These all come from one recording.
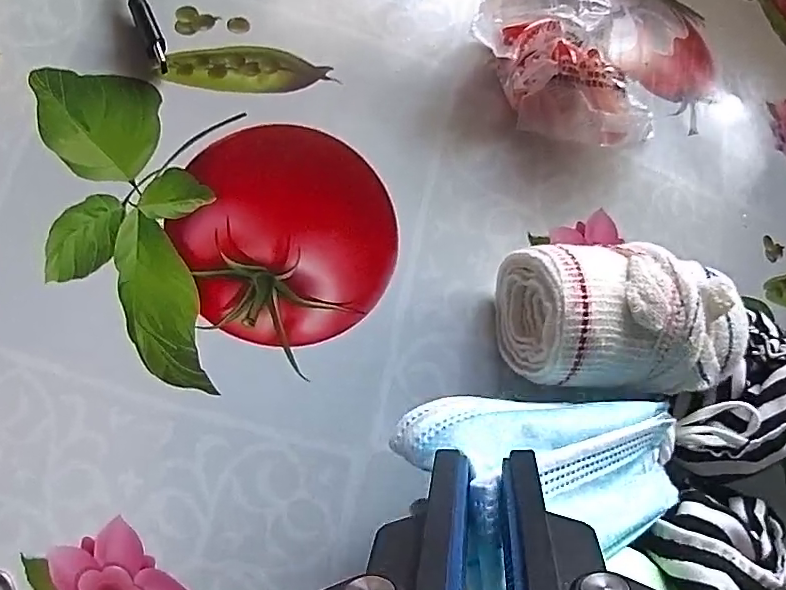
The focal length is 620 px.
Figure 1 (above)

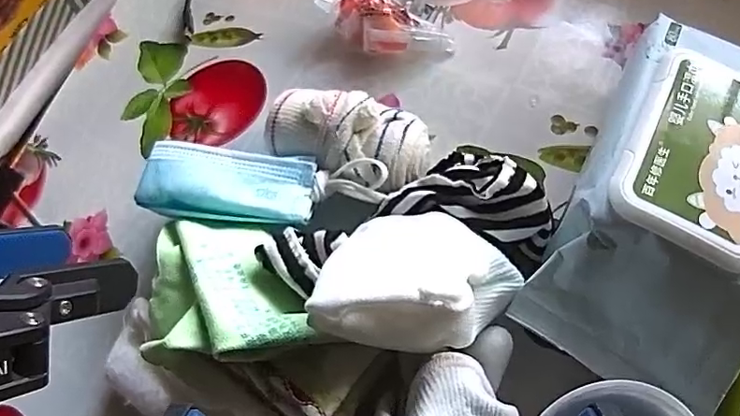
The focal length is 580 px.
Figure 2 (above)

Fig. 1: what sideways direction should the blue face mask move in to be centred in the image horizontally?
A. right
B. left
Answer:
B.
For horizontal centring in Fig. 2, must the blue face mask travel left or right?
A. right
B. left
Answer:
A.
